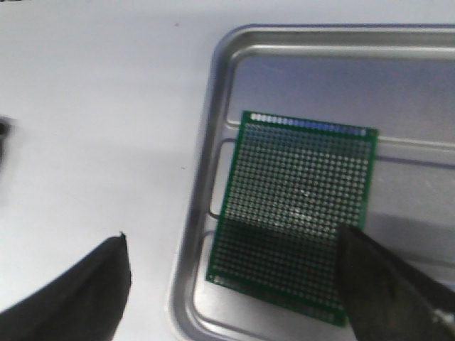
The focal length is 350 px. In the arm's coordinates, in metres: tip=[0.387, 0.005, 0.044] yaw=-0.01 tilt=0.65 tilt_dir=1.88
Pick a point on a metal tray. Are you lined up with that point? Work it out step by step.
Metal tray: pixel (384, 78)
Spot straight below the gripper: (254, 257)
Offset right in the picture ≈ 0.061 m
Offset up in the picture ≈ 0.076 m
Picture right, in the arm's axes = (cos(yaw), sin(yaw)) = (cos(-0.01), sin(-0.01)) = (1.000, -0.010)
Picture up, in the arm's axes = (-sin(yaw), cos(yaw)) = (0.010, 1.000)
Move = offset right × picture right + offset up × picture up = 0.061 × (1.000, -0.010) + 0.076 × (0.010, 1.000) = (0.062, 0.075) m
Goal = tip + move = (0.387, 0.005) + (0.062, 0.075) = (0.449, 0.080) m
Length of the move = √(0.062² + 0.075²) = 0.097 m
Lined up (within 0.02 m)? 0.097 ≥ 0.02, so no
